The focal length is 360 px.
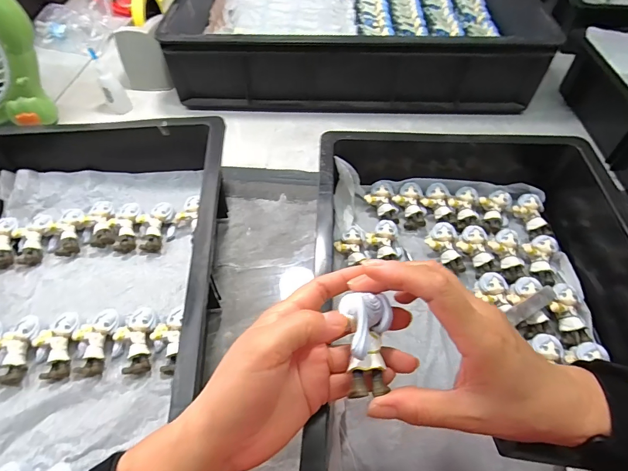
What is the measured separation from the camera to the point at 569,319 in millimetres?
352

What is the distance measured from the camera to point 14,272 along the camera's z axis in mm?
418

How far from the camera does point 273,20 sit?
2.301 feet

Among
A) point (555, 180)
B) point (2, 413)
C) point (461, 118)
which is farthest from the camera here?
point (461, 118)

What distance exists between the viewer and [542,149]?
1.413 feet

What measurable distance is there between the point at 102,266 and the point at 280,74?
0.38 metres

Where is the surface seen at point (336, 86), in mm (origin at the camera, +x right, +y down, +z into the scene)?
(37, -241, 590)

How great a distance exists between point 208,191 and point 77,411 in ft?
0.77

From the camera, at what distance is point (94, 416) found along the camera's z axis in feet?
1.07

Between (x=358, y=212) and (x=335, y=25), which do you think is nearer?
(x=358, y=212)

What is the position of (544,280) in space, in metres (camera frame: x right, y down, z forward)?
(0.245, 0.048, 0.387)

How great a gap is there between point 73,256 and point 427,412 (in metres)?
0.42

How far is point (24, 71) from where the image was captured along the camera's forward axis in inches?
20.68

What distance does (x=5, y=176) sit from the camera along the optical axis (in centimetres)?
46.4

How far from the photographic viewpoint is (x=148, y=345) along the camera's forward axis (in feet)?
1.16

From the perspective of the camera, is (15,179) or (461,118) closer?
(15,179)

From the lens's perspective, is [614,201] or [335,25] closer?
[614,201]

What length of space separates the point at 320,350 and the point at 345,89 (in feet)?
1.56

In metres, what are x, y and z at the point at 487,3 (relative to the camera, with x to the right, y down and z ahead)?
(0.332, -0.446, 0.700)

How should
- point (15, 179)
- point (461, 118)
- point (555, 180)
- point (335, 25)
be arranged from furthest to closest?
point (335, 25), point (461, 118), point (15, 179), point (555, 180)

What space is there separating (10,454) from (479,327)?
396 millimetres

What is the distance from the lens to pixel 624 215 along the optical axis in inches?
13.39
